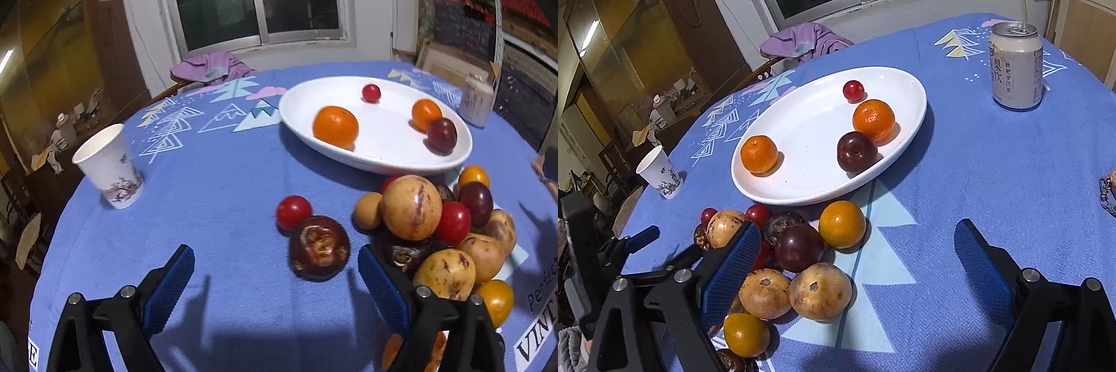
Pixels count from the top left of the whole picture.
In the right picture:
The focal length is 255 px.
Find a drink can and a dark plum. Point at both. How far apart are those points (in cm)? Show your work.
Drink can: pixel (1016, 65), depth ≈ 21.3 cm
Dark plum: pixel (857, 151), depth ≈ 22.9 cm
Difference across the image ≈ 18.6 cm
Depth difference = 22.9 − 21.3 = 1.6 cm
Total distance = √(difference across the image² + depth difference²) = √(18.6² + 1.6²) = 18.7 cm
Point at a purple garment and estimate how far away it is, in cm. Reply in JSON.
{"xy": [807, 41], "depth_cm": 105.6}
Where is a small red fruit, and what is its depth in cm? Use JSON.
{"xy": [854, 90], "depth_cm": 35.1}
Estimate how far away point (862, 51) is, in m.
0.525
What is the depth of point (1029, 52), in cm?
19.9
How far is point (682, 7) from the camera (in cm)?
90.2
